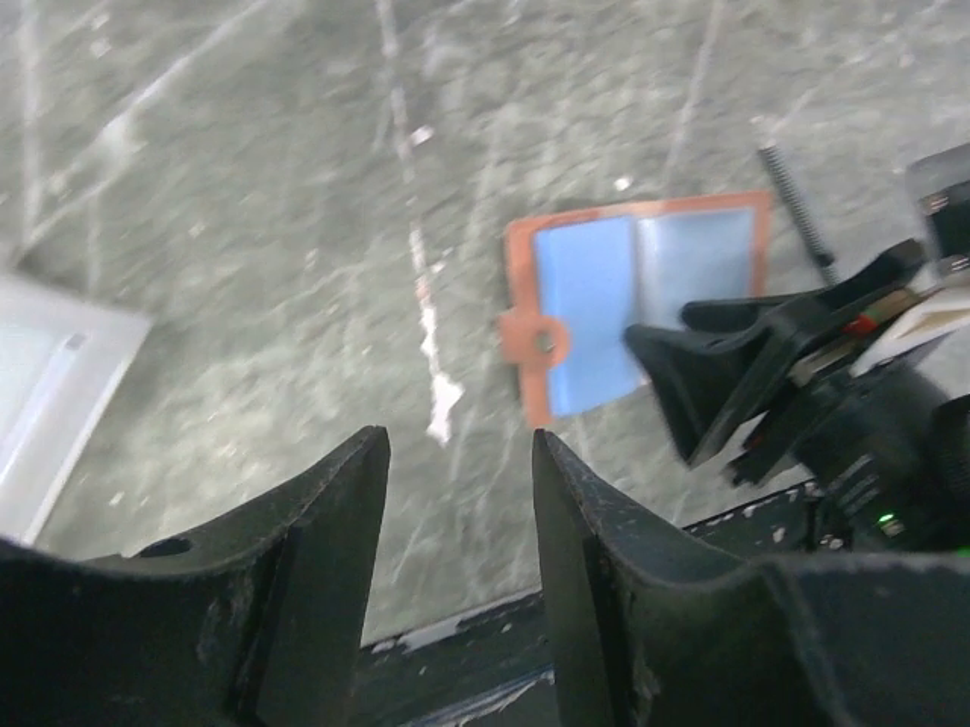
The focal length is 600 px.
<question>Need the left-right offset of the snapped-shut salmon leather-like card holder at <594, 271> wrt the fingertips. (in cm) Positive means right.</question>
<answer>+5.4</answer>
